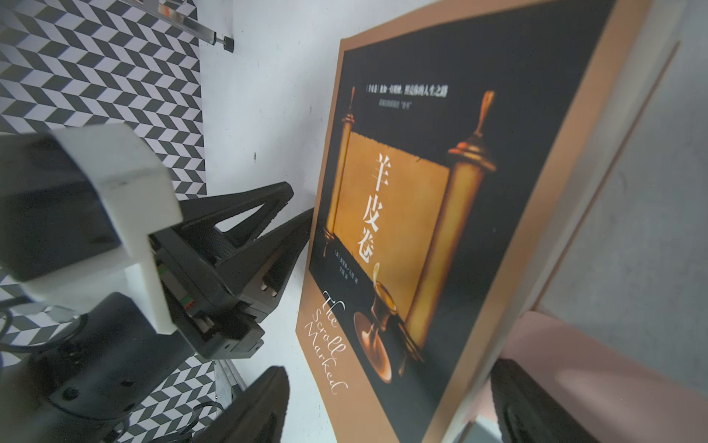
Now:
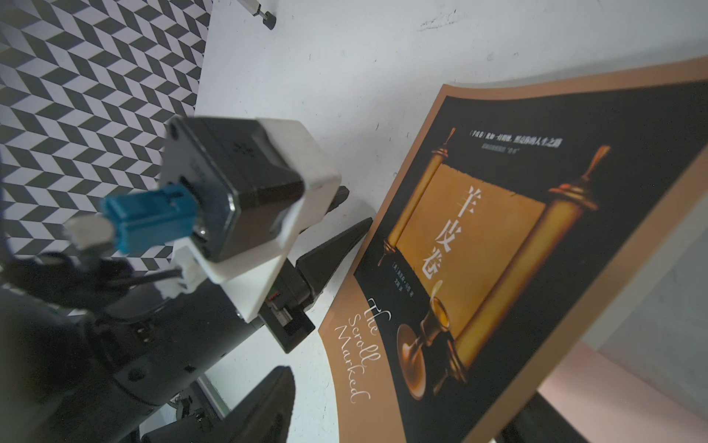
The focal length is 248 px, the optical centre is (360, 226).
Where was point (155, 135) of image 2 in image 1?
[175, 180]
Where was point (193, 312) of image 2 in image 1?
[117, 331]
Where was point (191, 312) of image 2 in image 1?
[115, 331]
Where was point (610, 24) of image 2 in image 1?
out of view
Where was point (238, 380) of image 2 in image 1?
hidden
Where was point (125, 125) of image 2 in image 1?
hidden
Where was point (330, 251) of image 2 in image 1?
[265, 249]
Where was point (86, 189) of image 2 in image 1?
hidden
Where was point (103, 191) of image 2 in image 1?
hidden
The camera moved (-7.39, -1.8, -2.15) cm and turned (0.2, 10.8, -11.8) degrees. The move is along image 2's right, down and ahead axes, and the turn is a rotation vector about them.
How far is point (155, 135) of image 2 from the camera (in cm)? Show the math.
In image 1: (175, 180)
Lens distortion: small
Corrected for the turn = (175, 180) rotated by (-0.2, -10.8, 11.8) degrees = (107, 124)
Shift in x = 107 - 155 = -48 px
Pixels from centre = 107 - 360 = -253 px
Depth = (focal length * move right - pixels from centre * move ahead) / shift = (248 * (-7.39) - (-253) * (-2.15)) / (-48) = (-1832.72 - 543.95) / (-48) = -2376.67 / (-48) = 49.5 cm
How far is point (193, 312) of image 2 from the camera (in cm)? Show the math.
In image 1: (117, 331)
Lens distortion: small, but non-square pixels can throw off triangulation
Depth: about 12.4 cm
